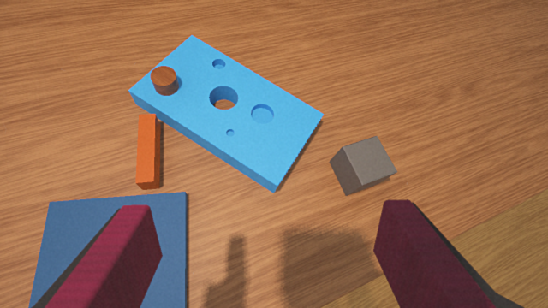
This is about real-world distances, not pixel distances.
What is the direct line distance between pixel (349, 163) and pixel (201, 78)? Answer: 16.7 centimetres
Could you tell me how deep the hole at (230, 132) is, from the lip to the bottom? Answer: 0.4 centimetres
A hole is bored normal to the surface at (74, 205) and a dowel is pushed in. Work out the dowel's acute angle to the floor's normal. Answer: 0 degrees
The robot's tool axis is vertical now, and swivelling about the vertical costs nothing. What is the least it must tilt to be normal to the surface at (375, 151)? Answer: 0 degrees
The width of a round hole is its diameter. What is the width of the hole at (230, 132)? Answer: 0.8 centimetres
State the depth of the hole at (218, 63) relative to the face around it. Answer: 0.9 centimetres
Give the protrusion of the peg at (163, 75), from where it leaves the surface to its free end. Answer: 1.6 centimetres
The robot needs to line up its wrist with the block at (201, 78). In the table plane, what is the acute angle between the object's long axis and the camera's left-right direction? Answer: 32 degrees
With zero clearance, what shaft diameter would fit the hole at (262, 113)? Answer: 2.3 centimetres
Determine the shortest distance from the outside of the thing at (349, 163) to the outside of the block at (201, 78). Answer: 3.1 centimetres
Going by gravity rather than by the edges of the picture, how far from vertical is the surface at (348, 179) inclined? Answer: 0 degrees
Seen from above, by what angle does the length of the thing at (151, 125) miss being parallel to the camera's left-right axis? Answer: 81 degrees
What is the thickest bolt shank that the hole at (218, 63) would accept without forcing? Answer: 1.4 centimetres
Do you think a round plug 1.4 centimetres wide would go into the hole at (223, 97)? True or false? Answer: true
